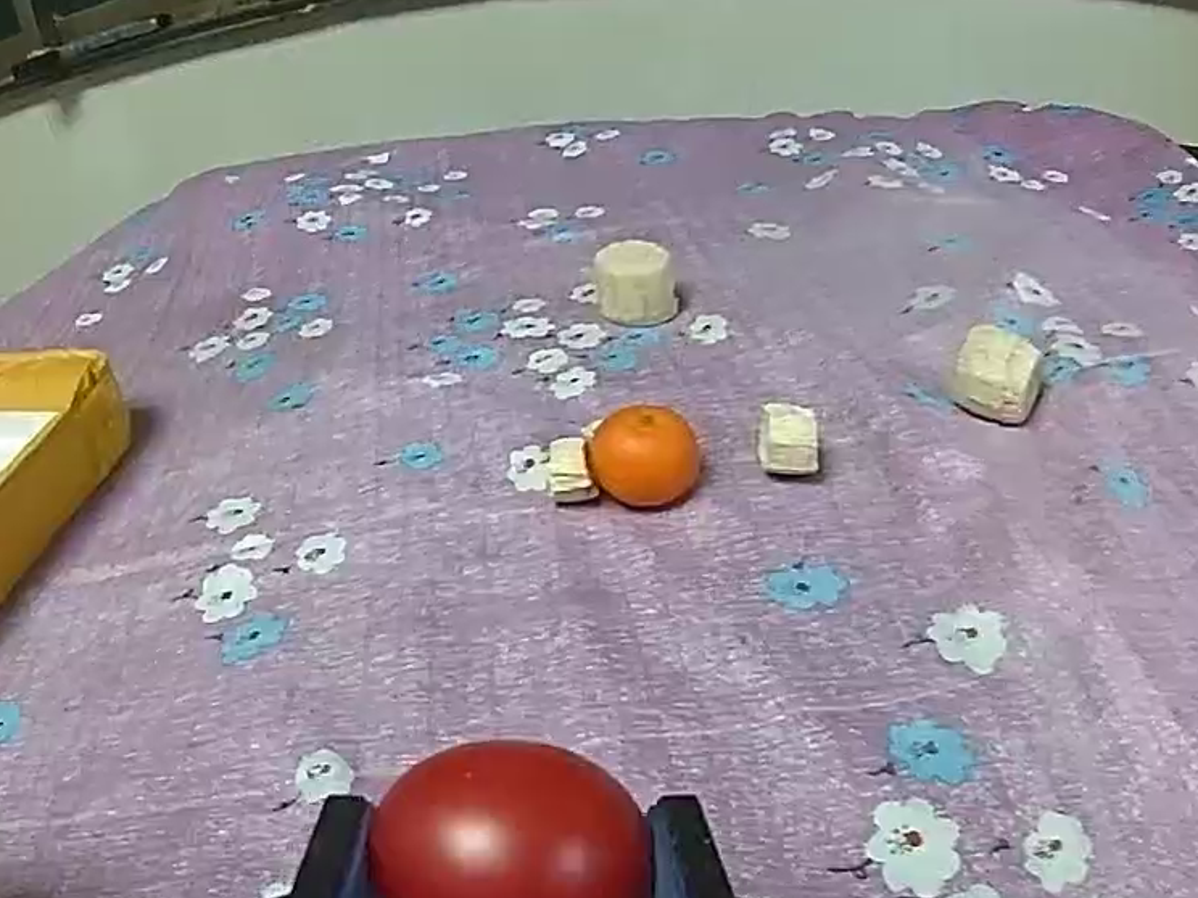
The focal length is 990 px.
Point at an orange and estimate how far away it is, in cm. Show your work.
Position in the image: (644, 457)
Edge pixels: (586, 456), (701, 456)
Size in the image = 701 - 586 = 115 px
Real size: about 3.6 cm
Distance = focal length * real size / size in the image = 990 * 3.6 / 115 = 31.0 cm
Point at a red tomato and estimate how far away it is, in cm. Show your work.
Position in the image: (511, 850)
Edge pixels: (371, 863), (649, 863)
Size in the image = 649 - 371 = 278 px
Real size: about 2.9 cm
Distance = focal length * real size / size in the image = 990 * 2.9 / 278 = 10.3 cm
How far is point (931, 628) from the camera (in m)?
0.253
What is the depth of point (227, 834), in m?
0.238
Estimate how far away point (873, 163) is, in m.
0.531
